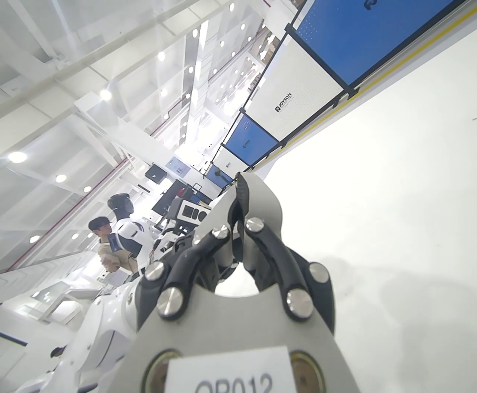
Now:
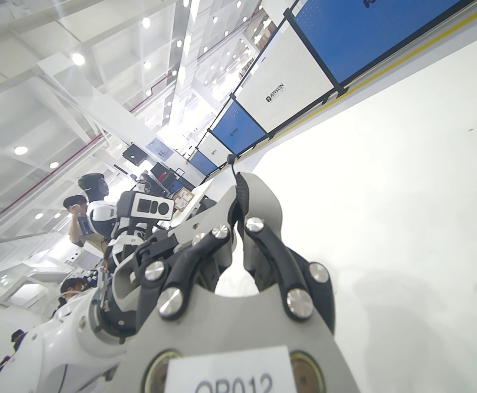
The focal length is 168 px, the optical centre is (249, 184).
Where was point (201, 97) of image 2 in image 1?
[213, 114]
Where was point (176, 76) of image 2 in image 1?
[190, 99]
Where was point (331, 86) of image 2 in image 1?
[341, 89]
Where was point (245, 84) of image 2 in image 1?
[253, 97]
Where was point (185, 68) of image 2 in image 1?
[198, 90]
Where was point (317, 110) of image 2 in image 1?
[328, 114]
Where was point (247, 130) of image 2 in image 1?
[259, 140]
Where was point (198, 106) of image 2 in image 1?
[211, 124]
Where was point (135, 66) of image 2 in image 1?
[154, 95]
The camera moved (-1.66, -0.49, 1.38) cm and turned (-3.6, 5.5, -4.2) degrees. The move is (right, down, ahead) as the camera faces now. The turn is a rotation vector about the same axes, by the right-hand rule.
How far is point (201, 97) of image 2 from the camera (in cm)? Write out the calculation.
Match in image 1: (213, 114)
Lens distortion: small
With the camera's turn undone = (213, 114) rotated by (3.6, -5.5, 4.2) degrees = (200, 96)
Shift in x = 200 − 201 = -1 px, too small to triangulate
Estimated depth ≈ 529.5 cm
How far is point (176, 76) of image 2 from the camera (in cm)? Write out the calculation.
Match in image 1: (190, 99)
Lens distortion: small
With the camera's turn undone = (190, 99) rotated by (3.6, -5.5, 4.2) degrees = (176, 77)
Shift in y = 77 − 76 = 1 px, too small to triangulate
Estimated depth ≈ 486.3 cm
